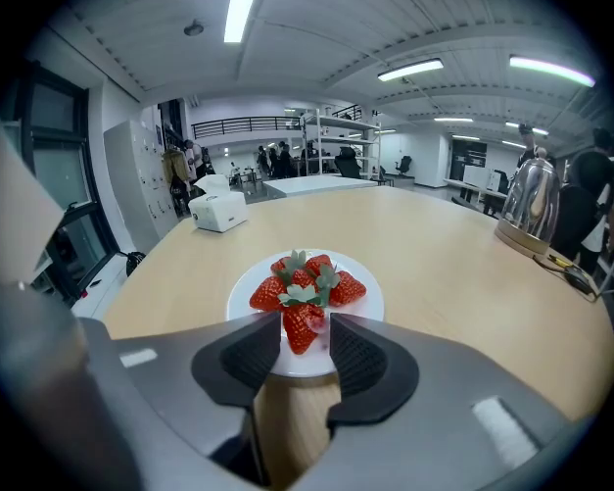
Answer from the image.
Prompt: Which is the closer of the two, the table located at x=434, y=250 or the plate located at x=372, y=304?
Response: Looks like the plate.

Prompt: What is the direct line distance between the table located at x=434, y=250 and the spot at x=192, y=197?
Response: Around 159 inches, point to point.

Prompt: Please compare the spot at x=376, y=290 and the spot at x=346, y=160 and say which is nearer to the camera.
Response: It looks like the spot at x=376, y=290 is nearer.

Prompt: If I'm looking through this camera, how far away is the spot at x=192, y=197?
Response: About 111 inches.

